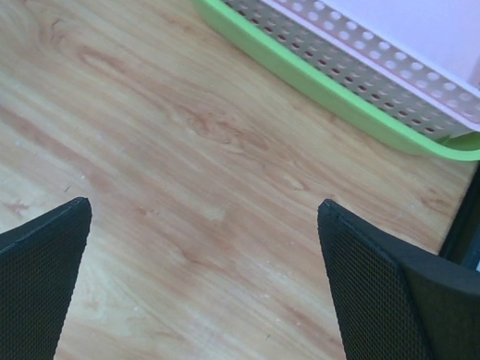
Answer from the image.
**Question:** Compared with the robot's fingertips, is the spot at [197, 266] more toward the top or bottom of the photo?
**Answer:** Bottom

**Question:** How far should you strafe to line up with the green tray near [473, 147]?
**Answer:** Right by 8.8 in

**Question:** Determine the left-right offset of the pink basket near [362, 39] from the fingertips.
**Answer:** Right by 4.7 in

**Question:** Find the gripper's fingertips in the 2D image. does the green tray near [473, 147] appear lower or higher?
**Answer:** Higher

